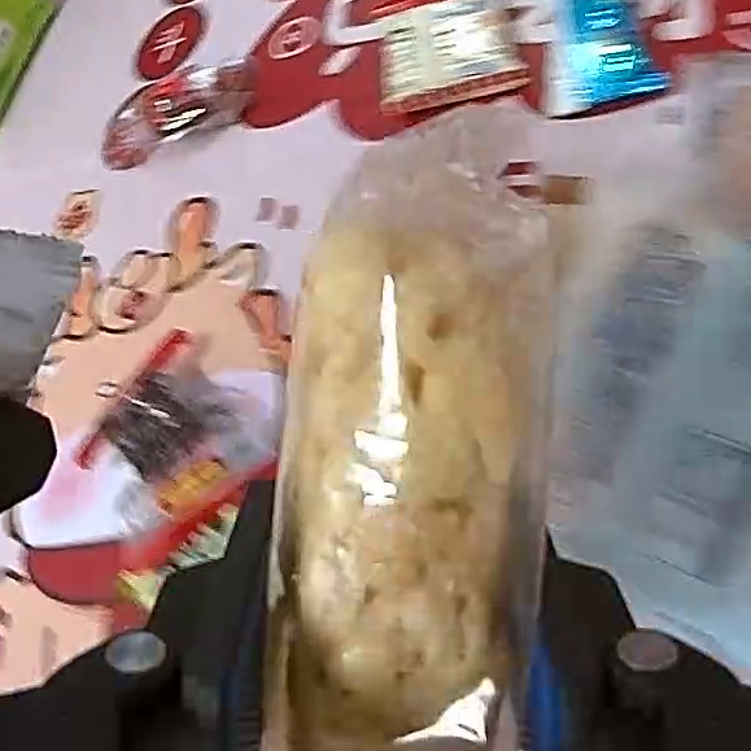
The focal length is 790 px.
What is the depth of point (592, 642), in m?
0.083
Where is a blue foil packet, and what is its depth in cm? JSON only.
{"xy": [596, 65], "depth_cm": 33.9}
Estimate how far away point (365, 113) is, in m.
0.391
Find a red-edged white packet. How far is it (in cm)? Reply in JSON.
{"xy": [452, 47], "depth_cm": 36.9}
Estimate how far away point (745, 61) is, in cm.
27.0
